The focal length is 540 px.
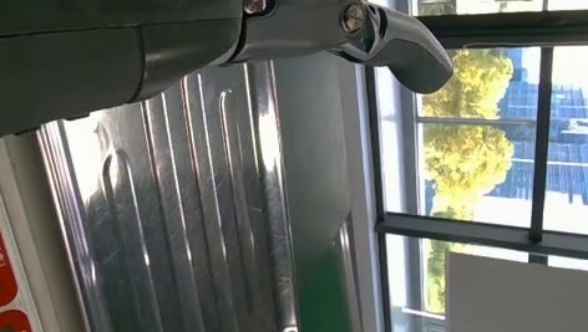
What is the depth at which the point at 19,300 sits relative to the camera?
23.2 cm

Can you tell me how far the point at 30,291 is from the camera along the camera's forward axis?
0.768 ft

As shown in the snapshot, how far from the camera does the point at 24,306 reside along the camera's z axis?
0.234 m

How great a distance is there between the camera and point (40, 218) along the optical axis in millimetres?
230
